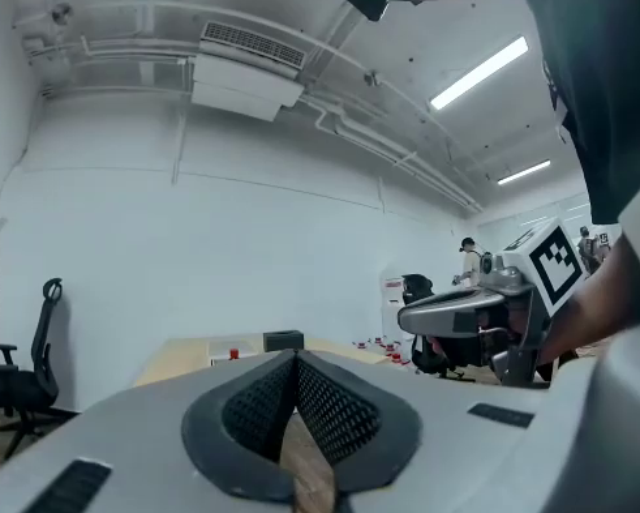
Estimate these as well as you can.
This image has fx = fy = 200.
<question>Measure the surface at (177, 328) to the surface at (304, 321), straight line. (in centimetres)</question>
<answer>104.3 cm</answer>
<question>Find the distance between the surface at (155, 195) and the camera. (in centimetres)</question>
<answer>120.9 cm</answer>
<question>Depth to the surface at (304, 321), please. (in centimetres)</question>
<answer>171.4 cm</answer>
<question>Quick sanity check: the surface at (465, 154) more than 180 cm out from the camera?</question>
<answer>yep</answer>
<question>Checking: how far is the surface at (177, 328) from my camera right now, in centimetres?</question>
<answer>116.2 cm</answer>
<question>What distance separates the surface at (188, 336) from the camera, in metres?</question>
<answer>1.190 m</answer>
